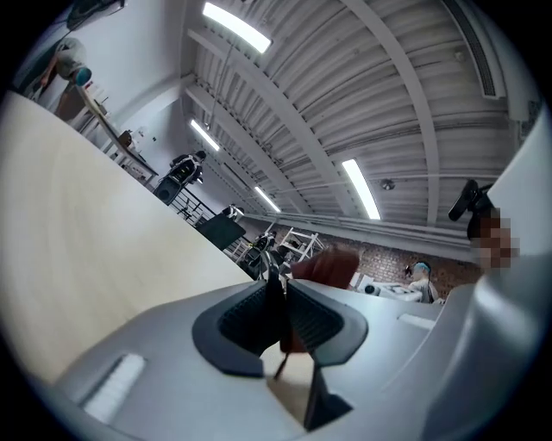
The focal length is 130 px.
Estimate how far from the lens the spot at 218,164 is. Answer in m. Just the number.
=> 4.55
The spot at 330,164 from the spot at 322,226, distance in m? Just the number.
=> 1.92
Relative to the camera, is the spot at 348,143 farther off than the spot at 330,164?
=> No
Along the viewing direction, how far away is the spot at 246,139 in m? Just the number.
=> 3.00
